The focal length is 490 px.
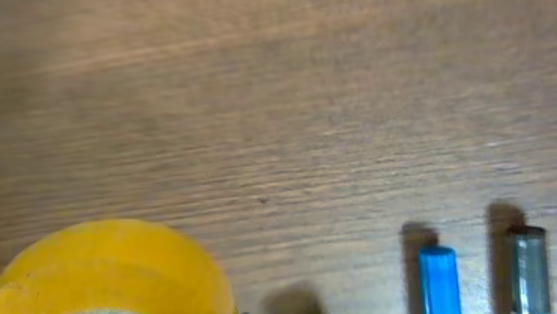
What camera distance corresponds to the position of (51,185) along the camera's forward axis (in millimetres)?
204

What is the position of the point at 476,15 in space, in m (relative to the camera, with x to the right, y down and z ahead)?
(0.077, -0.056, 0.208)

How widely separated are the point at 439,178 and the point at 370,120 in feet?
0.123

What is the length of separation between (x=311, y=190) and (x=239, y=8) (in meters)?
0.081

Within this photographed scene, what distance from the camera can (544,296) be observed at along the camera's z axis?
0.688 feet

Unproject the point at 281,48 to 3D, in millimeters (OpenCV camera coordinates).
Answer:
(0, -44, 204)

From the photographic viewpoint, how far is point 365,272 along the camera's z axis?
0.715ft

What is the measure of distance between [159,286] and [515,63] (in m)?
0.184

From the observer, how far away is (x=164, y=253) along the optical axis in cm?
8.4

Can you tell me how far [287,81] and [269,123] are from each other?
0.74 inches

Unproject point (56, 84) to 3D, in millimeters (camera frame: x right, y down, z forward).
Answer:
(-96, -31, 199)

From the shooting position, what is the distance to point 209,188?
0.209 meters

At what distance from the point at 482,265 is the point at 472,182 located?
0.118ft

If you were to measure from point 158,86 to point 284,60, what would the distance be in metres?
0.054

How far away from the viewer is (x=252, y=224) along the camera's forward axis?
21.2 centimetres

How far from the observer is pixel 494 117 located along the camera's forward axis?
0.213 m

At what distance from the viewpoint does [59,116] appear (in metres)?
0.201

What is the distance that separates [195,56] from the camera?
20.2cm
